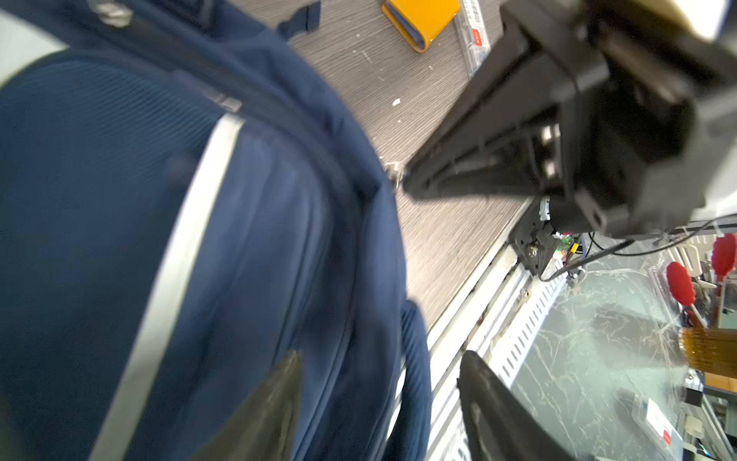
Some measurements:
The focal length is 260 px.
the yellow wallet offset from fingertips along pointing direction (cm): 32.7
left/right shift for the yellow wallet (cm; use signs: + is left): -5.9
